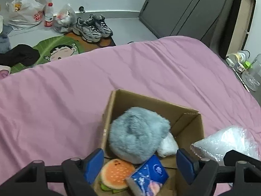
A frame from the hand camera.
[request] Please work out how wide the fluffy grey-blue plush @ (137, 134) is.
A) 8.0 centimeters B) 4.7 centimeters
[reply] A)
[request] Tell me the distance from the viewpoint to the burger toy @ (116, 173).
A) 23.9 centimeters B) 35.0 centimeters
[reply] A)
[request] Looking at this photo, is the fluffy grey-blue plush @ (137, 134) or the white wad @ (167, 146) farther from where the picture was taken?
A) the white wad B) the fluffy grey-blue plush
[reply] A)
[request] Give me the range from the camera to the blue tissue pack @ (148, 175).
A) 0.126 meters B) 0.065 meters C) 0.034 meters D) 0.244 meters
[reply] D)
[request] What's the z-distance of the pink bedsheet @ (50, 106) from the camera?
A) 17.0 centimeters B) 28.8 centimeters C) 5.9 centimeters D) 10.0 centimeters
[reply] B)
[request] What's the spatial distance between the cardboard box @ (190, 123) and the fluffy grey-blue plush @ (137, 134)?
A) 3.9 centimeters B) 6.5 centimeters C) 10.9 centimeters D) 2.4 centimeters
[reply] C)
